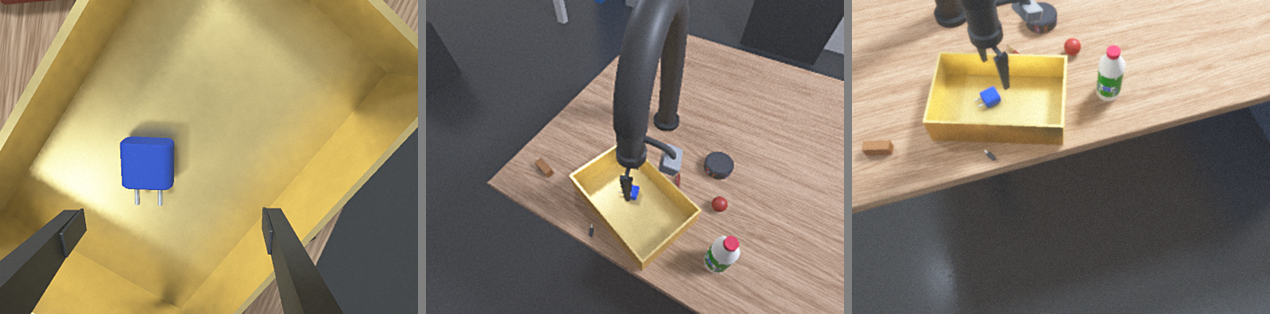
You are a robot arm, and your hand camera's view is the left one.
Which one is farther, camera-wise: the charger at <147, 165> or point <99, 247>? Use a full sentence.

Of the charger at <147, 165> and point <99, 247>, the more remote from the camera is point <99, 247>.

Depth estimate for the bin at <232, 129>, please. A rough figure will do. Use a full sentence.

The distance from the camera to the bin at <232, 129> is 10 inches.

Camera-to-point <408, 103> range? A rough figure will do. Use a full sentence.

The estimated depth of point <408, 103> from the camera is 8 inches.

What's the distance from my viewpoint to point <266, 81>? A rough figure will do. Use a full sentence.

Measured from the camera, point <266, 81> is 10 inches away.

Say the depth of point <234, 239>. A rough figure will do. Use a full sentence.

Seen from the camera, point <234, 239> lies at a depth of 12 inches.

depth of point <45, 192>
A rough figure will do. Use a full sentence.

In this image, the depth of point <45, 192> is roughly 11 inches.

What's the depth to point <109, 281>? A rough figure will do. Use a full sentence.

The distance between the lens and point <109, 281> is 12 inches.

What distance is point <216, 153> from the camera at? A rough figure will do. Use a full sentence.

By my estimate, point <216, 153> is 11 inches from the camera.

